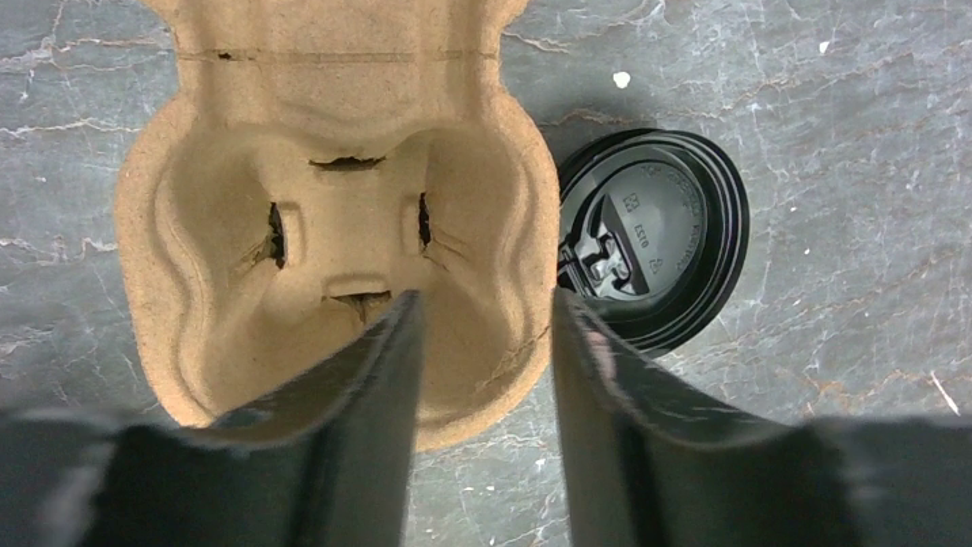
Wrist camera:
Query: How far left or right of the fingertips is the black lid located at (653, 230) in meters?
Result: 0.067 meters to the right
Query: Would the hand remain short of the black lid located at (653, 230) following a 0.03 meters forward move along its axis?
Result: yes
